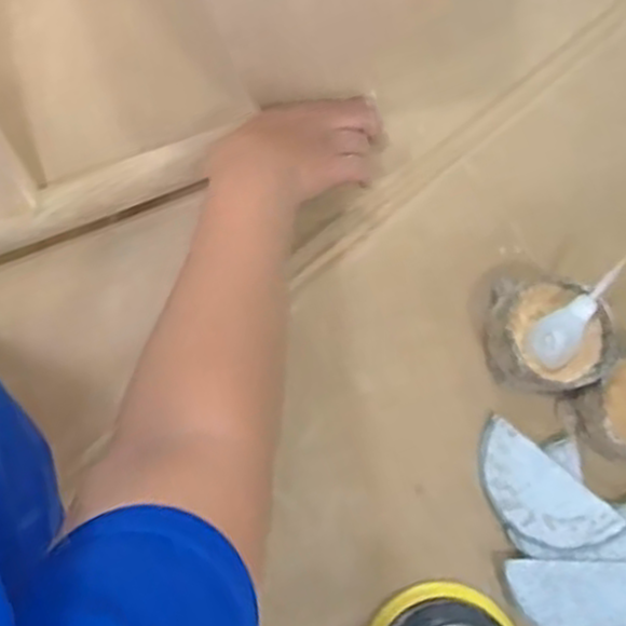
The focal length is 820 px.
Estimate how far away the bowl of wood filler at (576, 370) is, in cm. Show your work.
Opposite edges: (482, 335), (612, 335)
True size ≈ 9.6 cm
Size in pixels = 612 - 482 = 130 px
Depth = focal length × true size / size in pixels = 820 × 9.6 / 130 = 60.6 cm
